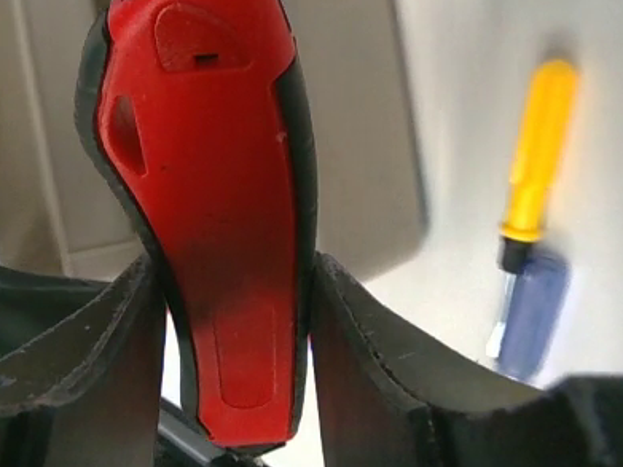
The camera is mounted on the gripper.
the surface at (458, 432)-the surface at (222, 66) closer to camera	the surface at (458, 432)
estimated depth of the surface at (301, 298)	13.6 cm
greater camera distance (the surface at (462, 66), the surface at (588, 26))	the surface at (462, 66)
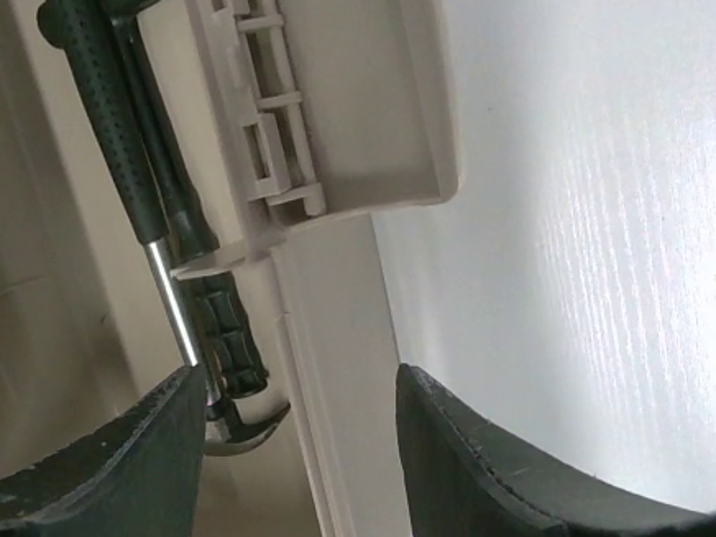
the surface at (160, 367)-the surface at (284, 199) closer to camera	the surface at (284, 199)
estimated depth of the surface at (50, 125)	31.7 cm
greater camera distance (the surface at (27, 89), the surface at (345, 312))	the surface at (27, 89)
